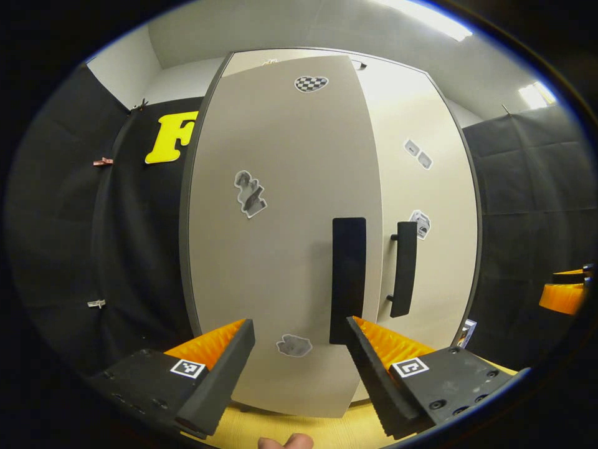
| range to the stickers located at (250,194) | 0.243 meters |
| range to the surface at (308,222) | 0.216 meters |
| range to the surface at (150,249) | 0.725 meters |
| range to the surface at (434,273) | 0.278 meters |
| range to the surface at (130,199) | 0.698 meters |
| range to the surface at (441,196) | 0.288 meters |
